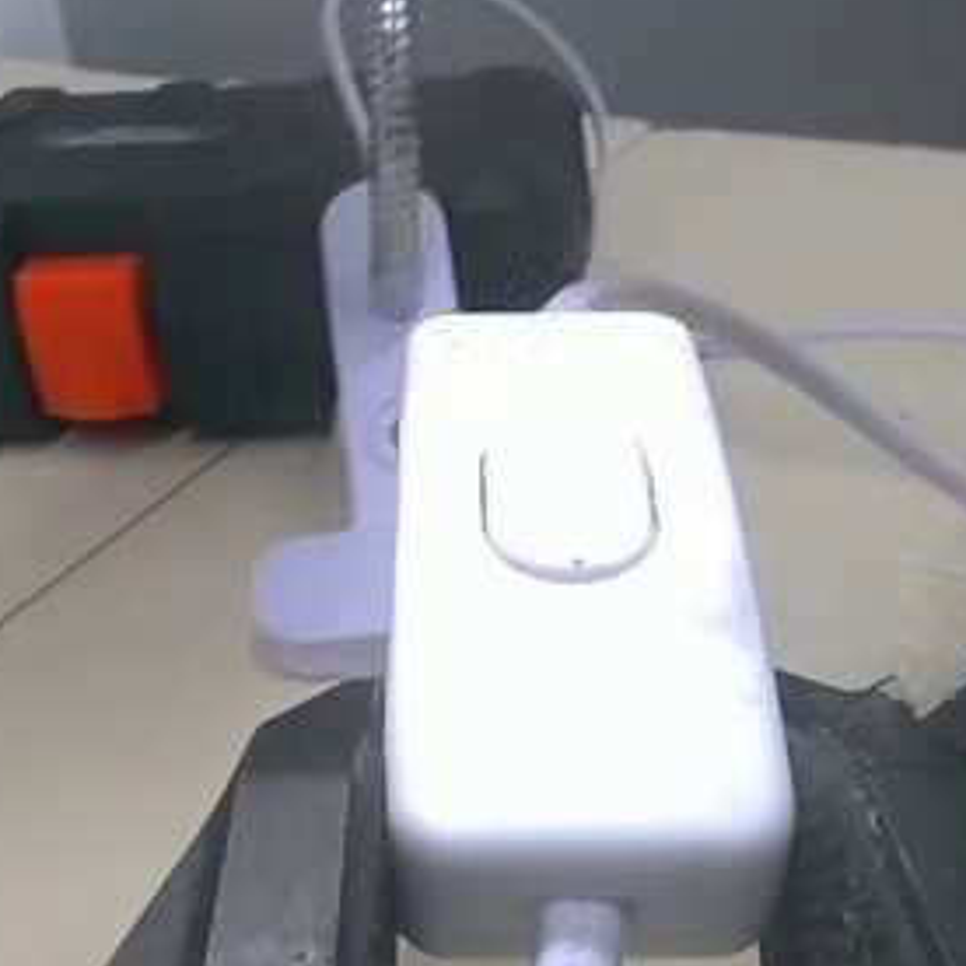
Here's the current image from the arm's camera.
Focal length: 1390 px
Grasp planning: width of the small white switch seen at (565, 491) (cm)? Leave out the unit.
1

